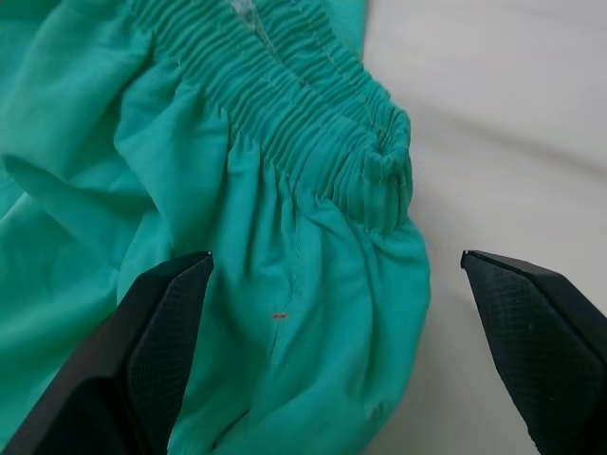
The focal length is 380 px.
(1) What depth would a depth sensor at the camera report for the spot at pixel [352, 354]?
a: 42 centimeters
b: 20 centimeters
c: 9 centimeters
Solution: c: 9 centimeters
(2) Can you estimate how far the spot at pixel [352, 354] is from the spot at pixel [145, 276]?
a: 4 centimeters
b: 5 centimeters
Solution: b: 5 centimeters
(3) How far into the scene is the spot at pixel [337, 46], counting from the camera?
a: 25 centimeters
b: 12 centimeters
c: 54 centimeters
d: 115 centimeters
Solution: b: 12 centimeters
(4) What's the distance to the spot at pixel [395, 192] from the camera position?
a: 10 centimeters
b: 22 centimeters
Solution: a: 10 centimeters
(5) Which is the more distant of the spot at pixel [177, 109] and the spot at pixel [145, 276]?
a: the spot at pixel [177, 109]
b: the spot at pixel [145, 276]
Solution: a: the spot at pixel [177, 109]
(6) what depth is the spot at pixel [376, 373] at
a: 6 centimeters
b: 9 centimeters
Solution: b: 9 centimeters
